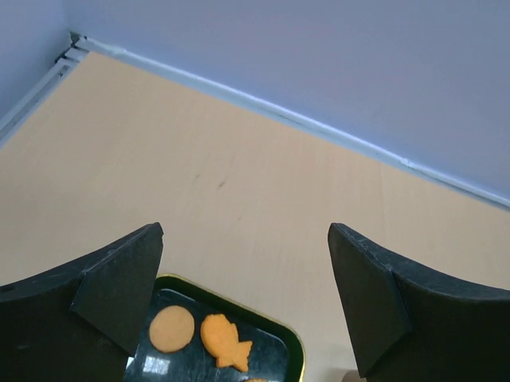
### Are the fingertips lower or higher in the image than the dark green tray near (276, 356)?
higher

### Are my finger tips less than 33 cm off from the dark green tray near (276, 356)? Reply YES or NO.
YES

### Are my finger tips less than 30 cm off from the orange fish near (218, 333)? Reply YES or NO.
YES

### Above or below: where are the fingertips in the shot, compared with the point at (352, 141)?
below

